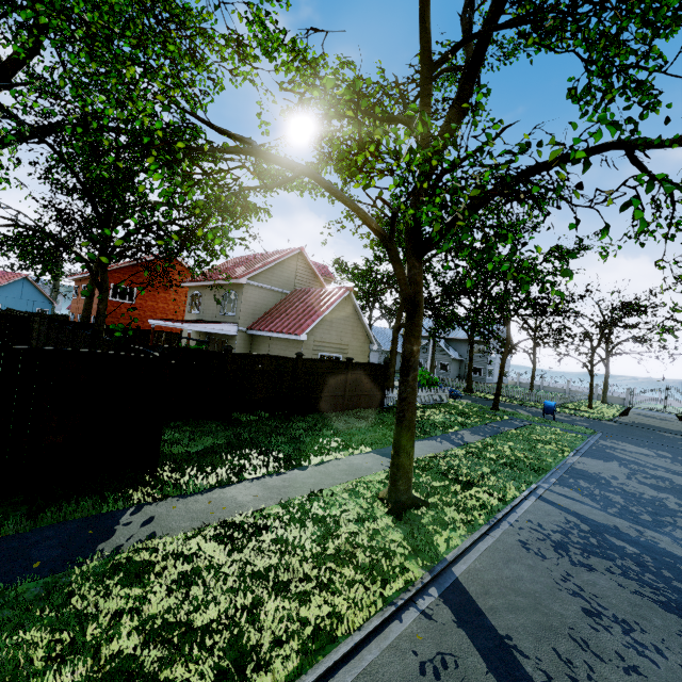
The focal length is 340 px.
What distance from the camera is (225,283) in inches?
880

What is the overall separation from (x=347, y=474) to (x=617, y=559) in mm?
5415

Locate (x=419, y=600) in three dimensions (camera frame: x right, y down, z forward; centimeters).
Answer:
(106, 352, 462)

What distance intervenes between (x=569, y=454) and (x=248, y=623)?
14.6 meters

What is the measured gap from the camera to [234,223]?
5.12 m

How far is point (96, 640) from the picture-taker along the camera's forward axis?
129 inches

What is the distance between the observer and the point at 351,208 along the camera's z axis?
674cm

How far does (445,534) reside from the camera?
20.8 ft

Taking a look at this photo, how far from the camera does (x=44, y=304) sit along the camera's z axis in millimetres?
47312

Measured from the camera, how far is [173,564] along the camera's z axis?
4.53 metres

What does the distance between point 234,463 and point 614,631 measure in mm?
7059

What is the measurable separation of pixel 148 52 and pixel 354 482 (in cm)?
929

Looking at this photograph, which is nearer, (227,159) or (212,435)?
(212,435)

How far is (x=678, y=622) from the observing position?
4.79m

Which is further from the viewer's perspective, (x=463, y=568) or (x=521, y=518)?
(x=521, y=518)

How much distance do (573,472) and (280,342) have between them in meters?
14.9

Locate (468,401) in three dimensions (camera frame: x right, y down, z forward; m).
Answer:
(10.66, 5.04, 28.55)

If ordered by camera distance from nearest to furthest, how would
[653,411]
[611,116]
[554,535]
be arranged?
[611,116] < [554,535] < [653,411]

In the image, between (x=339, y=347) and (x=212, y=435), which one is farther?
(x=339, y=347)

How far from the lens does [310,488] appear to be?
7176 millimetres

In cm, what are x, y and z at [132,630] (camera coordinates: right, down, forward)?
(-215, 298, 352)

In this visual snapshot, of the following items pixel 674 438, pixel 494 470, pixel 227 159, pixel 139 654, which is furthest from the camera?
pixel 674 438

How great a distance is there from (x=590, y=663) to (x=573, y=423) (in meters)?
23.3
